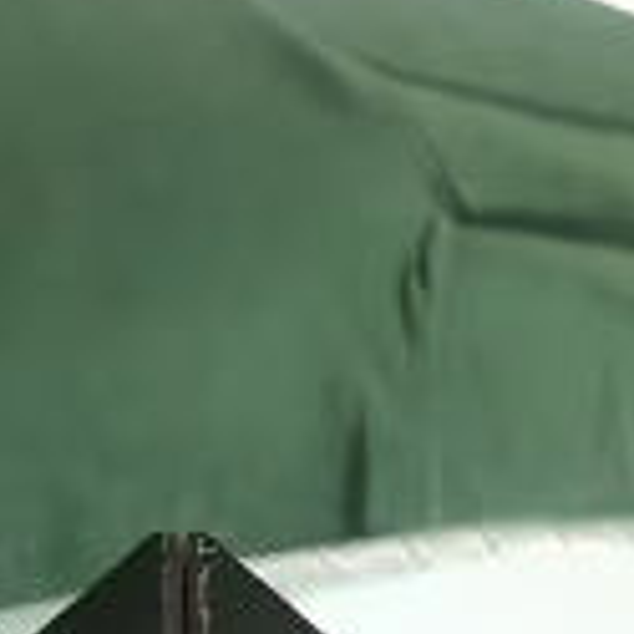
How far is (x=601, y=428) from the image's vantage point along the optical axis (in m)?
0.41

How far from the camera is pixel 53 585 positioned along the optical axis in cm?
28.3

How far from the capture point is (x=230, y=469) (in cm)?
31.6

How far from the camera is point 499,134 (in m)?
0.38

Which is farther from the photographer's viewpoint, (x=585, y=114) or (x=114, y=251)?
(x=585, y=114)

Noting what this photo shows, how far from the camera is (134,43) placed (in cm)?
29.9

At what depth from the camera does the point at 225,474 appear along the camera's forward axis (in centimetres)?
31.5

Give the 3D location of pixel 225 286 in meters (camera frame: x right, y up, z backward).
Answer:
(-0.024, 0.008, -0.316)

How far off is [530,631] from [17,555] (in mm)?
180

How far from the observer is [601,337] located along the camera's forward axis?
1.352ft

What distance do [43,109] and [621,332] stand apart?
0.22 metres

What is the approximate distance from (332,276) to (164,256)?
55mm

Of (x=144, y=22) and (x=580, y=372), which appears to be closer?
(x=144, y=22)

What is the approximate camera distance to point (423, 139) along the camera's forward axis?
1.183 feet

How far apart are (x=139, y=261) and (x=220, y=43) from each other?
0.06 m

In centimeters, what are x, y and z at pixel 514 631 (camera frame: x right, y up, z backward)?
(6.1, -9.8, -38.2)

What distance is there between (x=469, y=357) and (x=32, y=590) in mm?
155

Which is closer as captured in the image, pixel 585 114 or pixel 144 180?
pixel 144 180

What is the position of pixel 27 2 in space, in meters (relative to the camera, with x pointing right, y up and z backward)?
(-0.067, 0.073, -0.281)

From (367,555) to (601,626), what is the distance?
0.11m

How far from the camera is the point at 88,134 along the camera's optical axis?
29.1 centimetres
